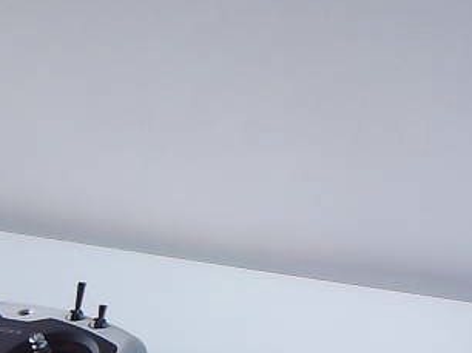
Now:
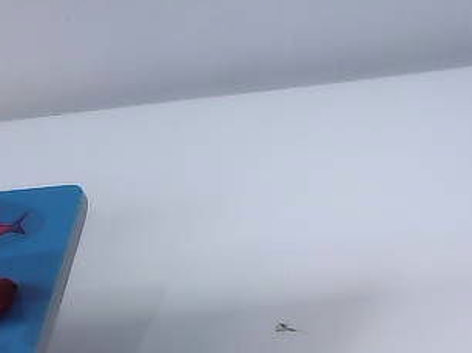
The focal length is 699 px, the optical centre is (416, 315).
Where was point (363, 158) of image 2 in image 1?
out of view
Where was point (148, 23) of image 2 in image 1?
[379, 225]
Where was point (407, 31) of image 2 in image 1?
out of view
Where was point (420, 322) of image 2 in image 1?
out of view
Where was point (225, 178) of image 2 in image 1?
out of view
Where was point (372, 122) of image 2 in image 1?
out of view
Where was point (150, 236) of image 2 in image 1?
out of view
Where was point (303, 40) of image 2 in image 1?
out of view
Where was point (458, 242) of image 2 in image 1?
out of view
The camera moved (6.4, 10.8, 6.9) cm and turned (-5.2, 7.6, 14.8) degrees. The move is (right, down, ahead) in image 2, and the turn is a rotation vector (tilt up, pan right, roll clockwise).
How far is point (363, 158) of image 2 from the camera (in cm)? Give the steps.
Same point in image 1: out of view, so can't triangulate
Estimated depth ≈ 43.0 cm
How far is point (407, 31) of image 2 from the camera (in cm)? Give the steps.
Same point in image 1: out of view, so can't triangulate
Estimated depth ≈ 54.8 cm
